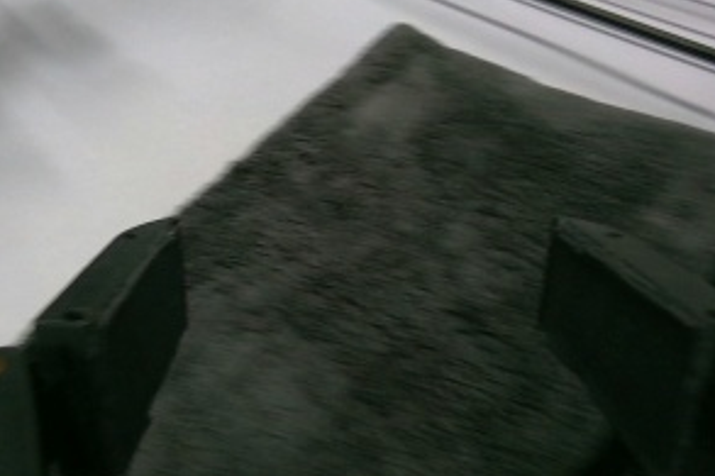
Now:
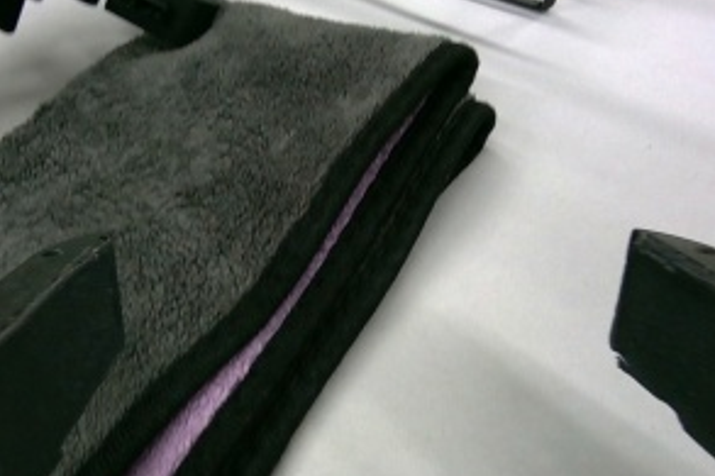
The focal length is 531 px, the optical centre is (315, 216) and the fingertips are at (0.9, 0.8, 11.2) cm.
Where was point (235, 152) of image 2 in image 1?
[520, 266]
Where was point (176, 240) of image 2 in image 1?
[464, 378]
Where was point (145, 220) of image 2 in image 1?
[413, 343]
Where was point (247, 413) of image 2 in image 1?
out of view
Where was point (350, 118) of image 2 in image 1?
[687, 246]
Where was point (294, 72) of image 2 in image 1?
[570, 166]
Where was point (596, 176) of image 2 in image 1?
out of view
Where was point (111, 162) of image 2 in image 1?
[344, 252]
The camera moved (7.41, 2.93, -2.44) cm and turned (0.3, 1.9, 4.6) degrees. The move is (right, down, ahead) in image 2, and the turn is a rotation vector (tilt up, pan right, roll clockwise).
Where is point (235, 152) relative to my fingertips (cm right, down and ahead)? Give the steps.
Match in image 1: (520, 266)
Lens distortion: small
Without the rotation = (520, 266) rotated by (-0.3, -1.9, -4.6) degrees = (504, 252)
Disparity in x = 504 − 235 = 269 px
Pixels from centre = 504 − 315 = 189 px
Depth = (focal length × move right − pixels from centre × move ahead) / disparity = (531 × 7.41 − 189 × (-2.44)) / 269 = (3934.71 − (-461.16)) / 269 = 4395.87 / 269 = 16.3 cm
Right of the camera = (x − centre x) × depth / focal length = (235 − 315) × 16.3 / 531 = -2.5 cm
Down from the camera = (y − centre y) × depth / focal length = (152 − 216) × 16.3 / 531 = -2.0 cm
Offset = (right, down, depth) − fingertips = (-2.5, -2.0, 16.3) − (0.9, 0.8, 11.2) = (-3.4, -2.8, 5.1) cm
Between the fingers? no
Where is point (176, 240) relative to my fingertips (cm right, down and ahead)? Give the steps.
Match in image 1: (464, 378)
Lens distortion: small
Without the rotation = (464, 378) rotated by (-0.3, -1.9, -4.6) degrees = (458, 368)
Disparity in x = 458 − 176 = 282 px
Pixels from centre = 458 − 315 = 143 px
Depth = (focal length × move right − pixels from centre × move ahead) / disparity = (531 × 7.41 − 143 × (-2.44)) / 282 = (3934.71 − (-348.92)) / 282 = 4283.63 / 282 = 15.2 cm
Right of the camera = (x − centre x) × depth / focal length = (176 − 315) × 15.2 / 531 = -4.0 cm
Down from the camera = (y − centre y) × depth / focal length = (240 − 216) × 15.2 / 531 = 0.7 cm
Offset = (right, down, depth) − fingertips = (-4.0, 0.7, 15.2) − (0.9, 0.8, 11.2) = (-4.9, -0.1, 4.0) cm
Between the fingers? no
